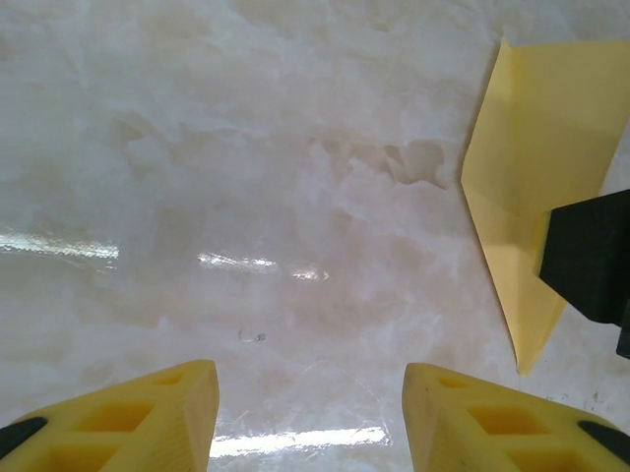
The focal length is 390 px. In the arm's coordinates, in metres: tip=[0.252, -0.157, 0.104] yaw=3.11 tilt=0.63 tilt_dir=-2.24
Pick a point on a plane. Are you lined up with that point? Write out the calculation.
Plane: pixel (532, 147)
Where the gripper would land if lowered vertically: (231, 320)
Error right in the picture ≈ 0.183 m
Error up in the picture ≈ 0.097 m
Picture right, in the arm's axes = (cos(yaw), sin(yaw)) = (cos(3.11), sin(3.11)) = (-1.000, 0.032)
Picture up, in the arm's axes = (-sin(yaw), cos(yaw)) = (-0.032, -1.000)
Move = error right × picture right + error up × picture up = 0.183 × (-1.000, 0.032) + 0.097 × (-0.032, -1.000) = (-0.186, -0.091) m
Target = tip + move = (0.252, -0.157) + (-0.186, -0.091) = (0.066, -0.248) m
Distance to move = √((-0.186)² + (-0.091)²) = 0.207 m
Lined up (within 0.02 m)? 0.207 ≥ 0.02, so no
